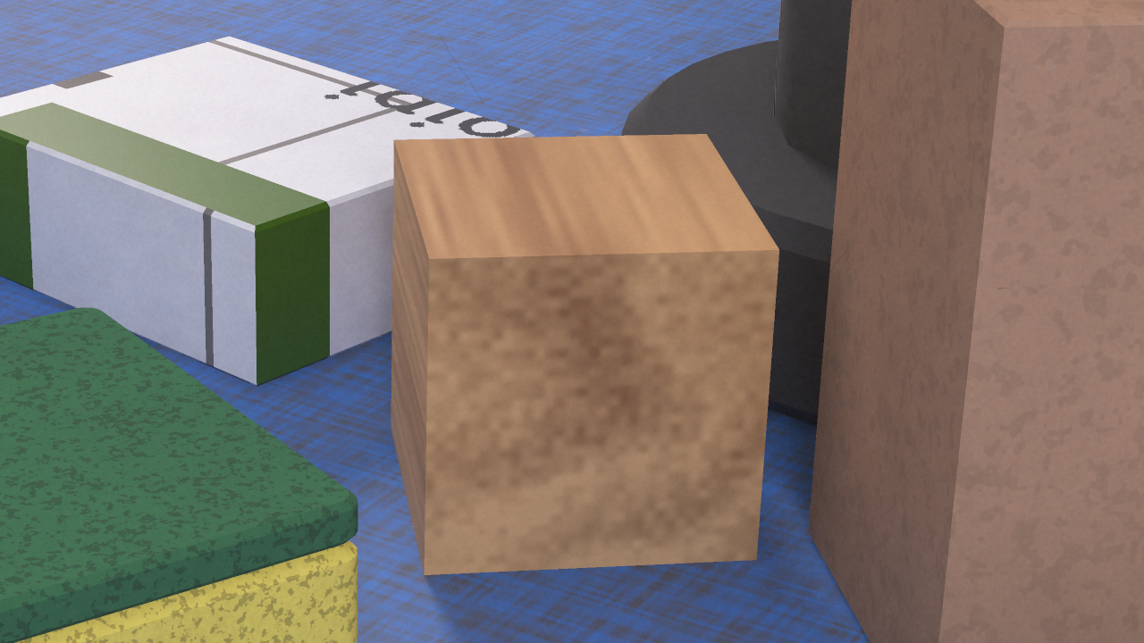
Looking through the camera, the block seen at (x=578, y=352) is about 14.5 in away.
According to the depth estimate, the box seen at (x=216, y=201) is 17.1 in from the camera.
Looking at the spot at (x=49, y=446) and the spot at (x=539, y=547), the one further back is the spot at (x=539, y=547).
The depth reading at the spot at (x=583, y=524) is 14.9 in.
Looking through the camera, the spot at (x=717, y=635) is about 14.4 in away.
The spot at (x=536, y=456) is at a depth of 14.7 in.
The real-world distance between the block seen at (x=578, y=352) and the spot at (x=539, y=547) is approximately 1.2 in.
